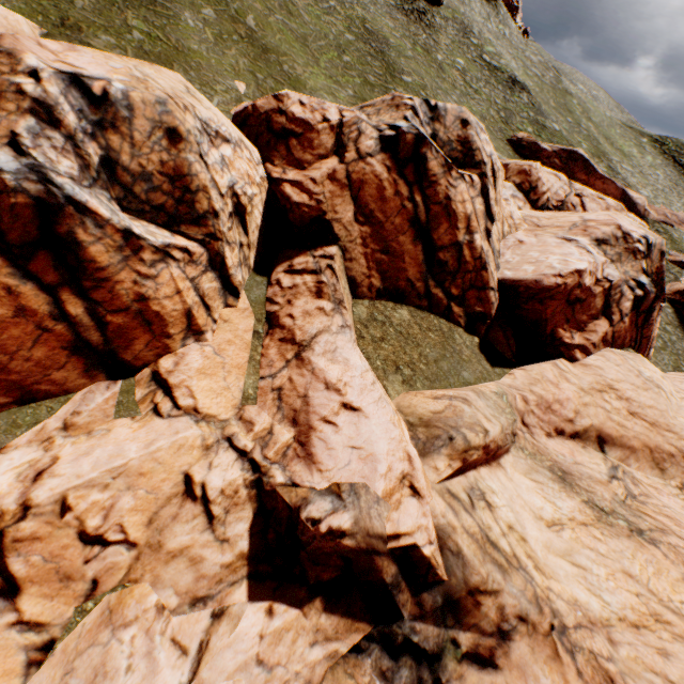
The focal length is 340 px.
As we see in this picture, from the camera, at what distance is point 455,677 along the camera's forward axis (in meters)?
9.29

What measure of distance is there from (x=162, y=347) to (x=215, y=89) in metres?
18.5

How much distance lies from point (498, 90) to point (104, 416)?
175ft

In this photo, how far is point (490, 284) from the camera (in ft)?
63.1

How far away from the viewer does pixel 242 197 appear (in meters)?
14.1

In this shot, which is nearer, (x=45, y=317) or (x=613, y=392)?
(x=45, y=317)

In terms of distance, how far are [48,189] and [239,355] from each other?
7439 mm

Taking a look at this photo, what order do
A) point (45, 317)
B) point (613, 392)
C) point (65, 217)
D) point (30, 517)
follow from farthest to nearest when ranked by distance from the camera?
point (613, 392)
point (45, 317)
point (65, 217)
point (30, 517)

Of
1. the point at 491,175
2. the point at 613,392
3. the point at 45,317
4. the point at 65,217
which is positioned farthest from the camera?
the point at 491,175

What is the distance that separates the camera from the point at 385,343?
54.9 ft

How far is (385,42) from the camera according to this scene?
36.1m

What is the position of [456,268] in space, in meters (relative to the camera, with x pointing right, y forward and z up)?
(6.27, 18.67, 4.00)

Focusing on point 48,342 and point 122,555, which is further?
point 48,342

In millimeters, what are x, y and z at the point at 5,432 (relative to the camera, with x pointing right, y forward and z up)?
(-9636, 9805, -2589)

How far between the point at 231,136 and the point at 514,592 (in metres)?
18.9

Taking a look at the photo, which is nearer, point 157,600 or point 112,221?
point 157,600

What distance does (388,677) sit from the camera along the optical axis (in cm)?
916

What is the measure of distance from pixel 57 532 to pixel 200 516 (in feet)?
10.9

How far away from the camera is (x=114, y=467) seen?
9.52 meters

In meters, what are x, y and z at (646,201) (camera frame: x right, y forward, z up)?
(34.17, 38.44, 15.80)

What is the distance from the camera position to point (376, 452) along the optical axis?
11539 millimetres

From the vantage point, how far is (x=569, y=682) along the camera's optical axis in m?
9.43

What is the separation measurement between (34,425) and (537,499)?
17.6m
